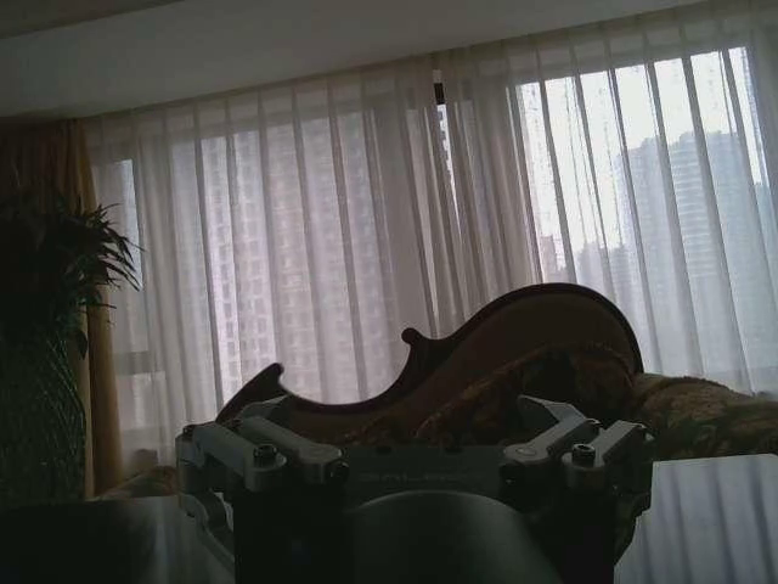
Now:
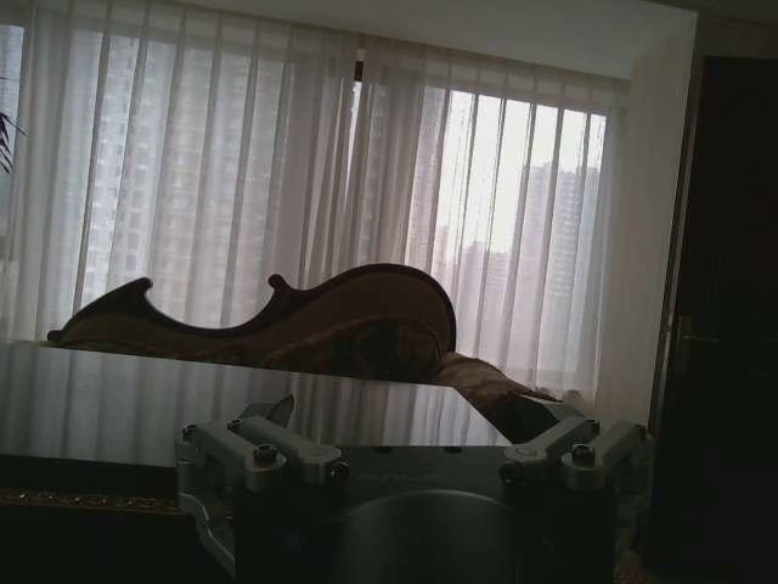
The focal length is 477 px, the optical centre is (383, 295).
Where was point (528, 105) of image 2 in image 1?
[642, 66]
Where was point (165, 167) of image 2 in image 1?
[273, 247]
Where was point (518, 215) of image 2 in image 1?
[666, 194]
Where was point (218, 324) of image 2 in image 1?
[357, 394]
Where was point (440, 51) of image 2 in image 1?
[522, 45]
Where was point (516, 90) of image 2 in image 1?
[622, 54]
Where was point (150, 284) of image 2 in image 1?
[282, 368]
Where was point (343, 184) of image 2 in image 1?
[452, 214]
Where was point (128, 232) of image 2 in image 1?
[255, 319]
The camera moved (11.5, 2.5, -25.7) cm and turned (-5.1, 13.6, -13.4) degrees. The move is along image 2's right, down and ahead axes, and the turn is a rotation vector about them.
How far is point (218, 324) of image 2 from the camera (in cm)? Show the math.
Match in image 1: (357, 394)
Lens distortion: small
With the camera's turn undone = (357, 394) rotated by (5.1, -13.6, 13.4) degrees = (223, 332)
Shift in y = 332 − 324 = 8 px, too small to triangulate
Depth ≈ 255.7 cm
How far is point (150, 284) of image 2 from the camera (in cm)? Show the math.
Match in image 1: (282, 368)
Lens distortion: small
With the camera's turn undone = (282, 368) rotated by (5.1, -13.6, 13.4) degrees = (146, 288)
Shift in x = 146 − 150 = -4 px, too small to triangulate
Depth ≈ 197.6 cm
